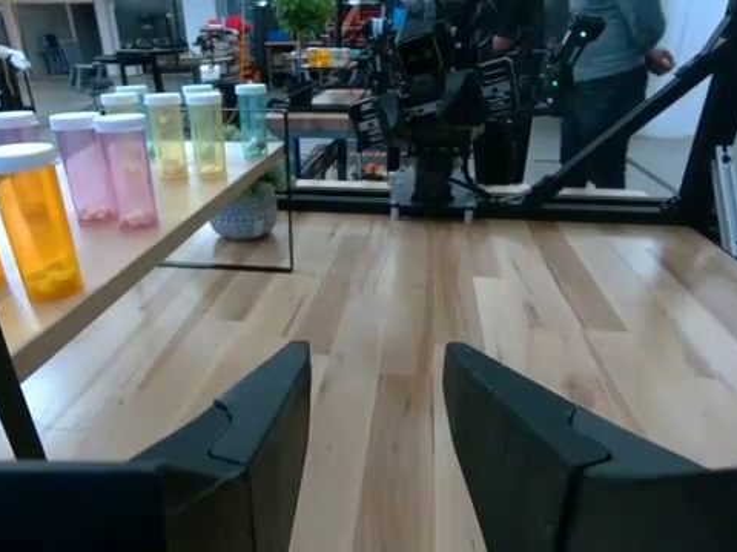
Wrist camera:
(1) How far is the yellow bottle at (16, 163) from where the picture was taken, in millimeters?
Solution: 181 mm
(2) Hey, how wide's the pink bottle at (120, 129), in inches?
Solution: 0.8 in
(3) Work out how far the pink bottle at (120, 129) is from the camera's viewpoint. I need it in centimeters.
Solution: 26.5 cm
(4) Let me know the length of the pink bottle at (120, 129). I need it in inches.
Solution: 2.5 in
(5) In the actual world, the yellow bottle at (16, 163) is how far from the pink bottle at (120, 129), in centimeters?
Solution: 9.2 cm
